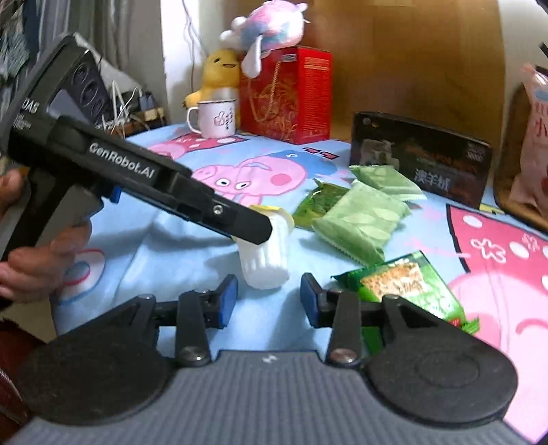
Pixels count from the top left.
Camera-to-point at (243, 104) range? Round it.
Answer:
Estimated at 0.57 m.
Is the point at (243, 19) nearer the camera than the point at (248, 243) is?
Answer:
no
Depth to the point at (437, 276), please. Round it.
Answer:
Close to 0.14 m.
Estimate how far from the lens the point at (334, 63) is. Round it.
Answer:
Roughly 0.47 m from the viewpoint.
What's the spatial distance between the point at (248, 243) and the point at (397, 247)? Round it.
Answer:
Roughly 0.13 m.
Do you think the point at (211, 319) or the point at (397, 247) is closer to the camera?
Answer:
The point at (211, 319).
